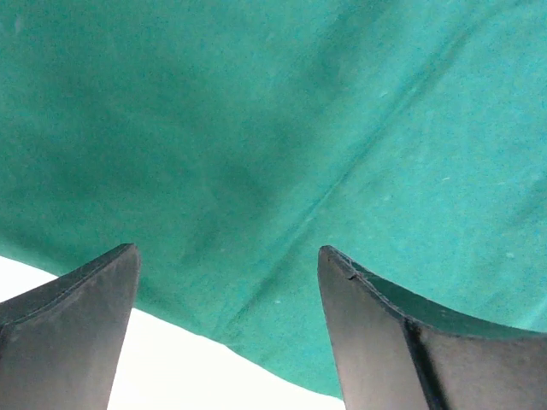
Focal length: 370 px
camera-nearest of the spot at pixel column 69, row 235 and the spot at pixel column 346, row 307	The spot at pixel column 346, row 307
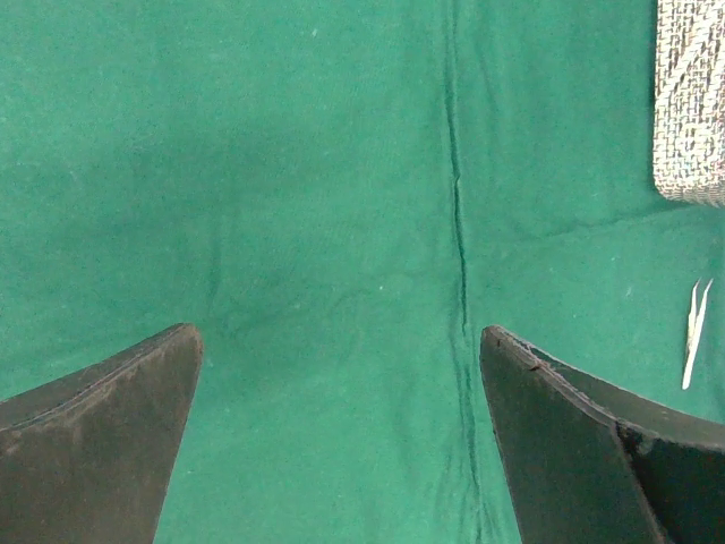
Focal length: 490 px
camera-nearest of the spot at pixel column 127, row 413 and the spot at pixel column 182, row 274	The spot at pixel column 127, row 413
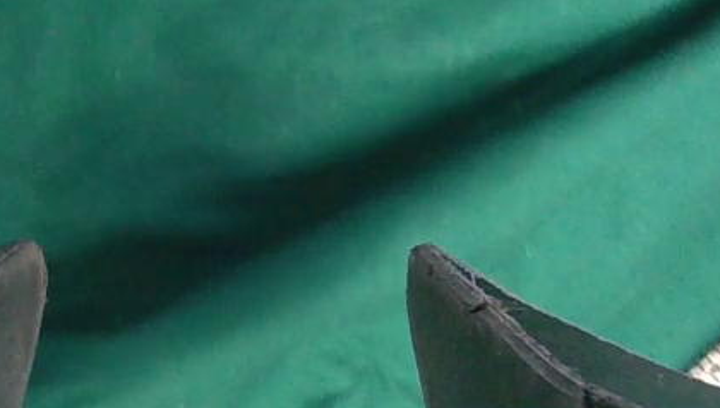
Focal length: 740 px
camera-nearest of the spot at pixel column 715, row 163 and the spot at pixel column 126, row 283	The spot at pixel column 126, row 283
